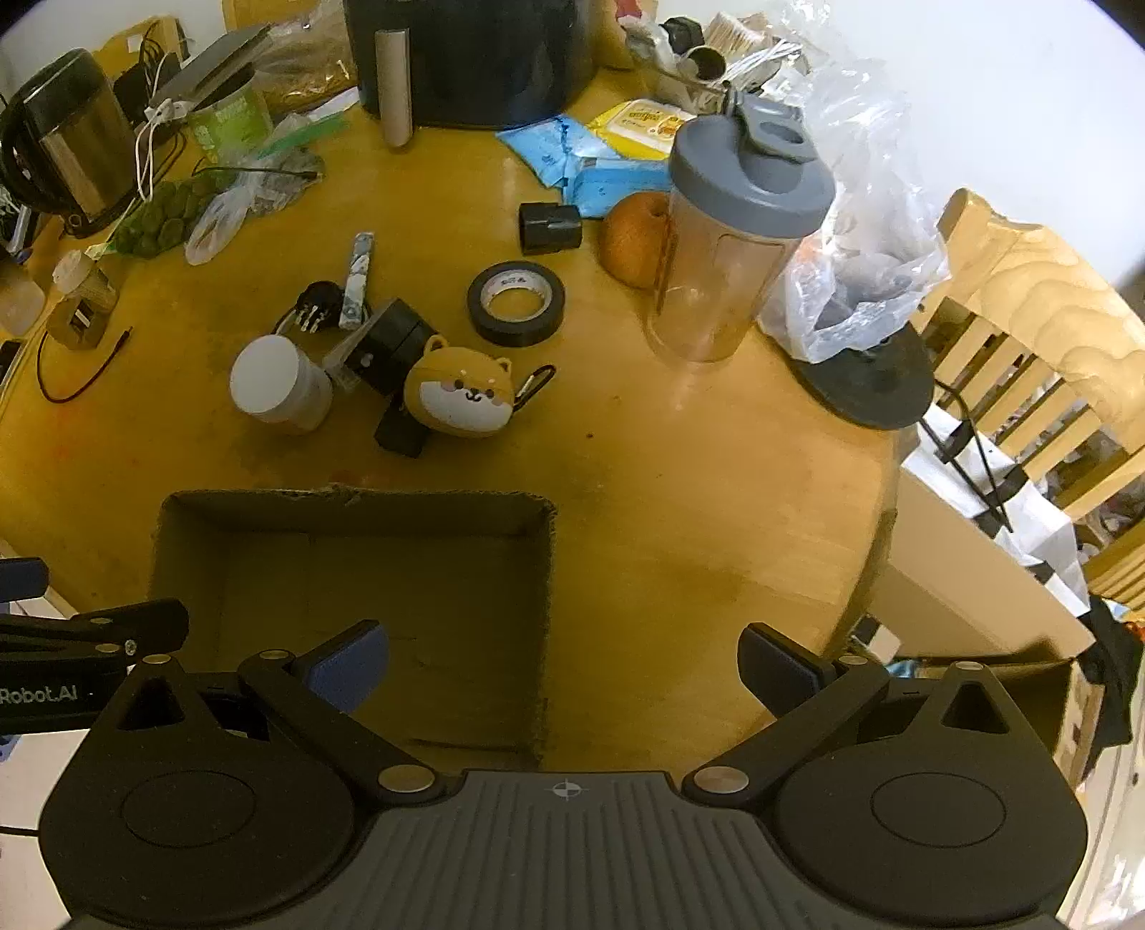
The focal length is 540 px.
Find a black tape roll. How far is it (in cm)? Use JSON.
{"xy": [510, 275], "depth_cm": 38.7}
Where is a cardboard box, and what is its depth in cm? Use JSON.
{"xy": [948, 592], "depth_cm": 44.1}
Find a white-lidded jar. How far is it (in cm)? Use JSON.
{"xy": [276, 385], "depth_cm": 29.2}
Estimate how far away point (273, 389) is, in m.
0.292
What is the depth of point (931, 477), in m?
0.414
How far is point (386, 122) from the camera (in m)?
0.406
